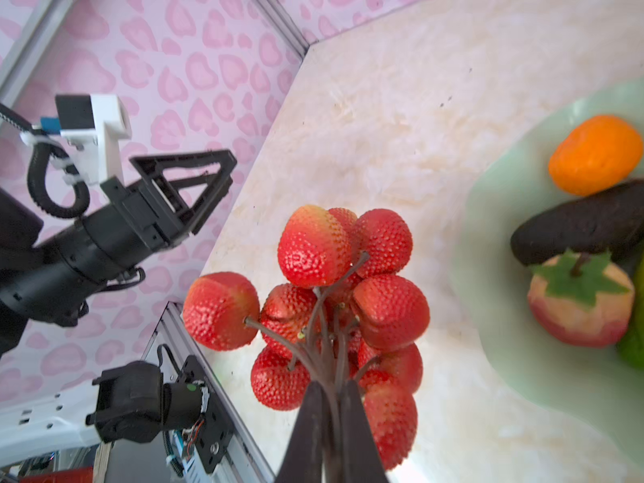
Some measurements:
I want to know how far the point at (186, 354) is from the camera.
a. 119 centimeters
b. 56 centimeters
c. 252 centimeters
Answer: b.
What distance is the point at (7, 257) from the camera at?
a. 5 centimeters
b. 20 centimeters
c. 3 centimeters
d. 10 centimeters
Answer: b.
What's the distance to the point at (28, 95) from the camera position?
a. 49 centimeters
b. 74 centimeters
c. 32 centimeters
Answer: a.
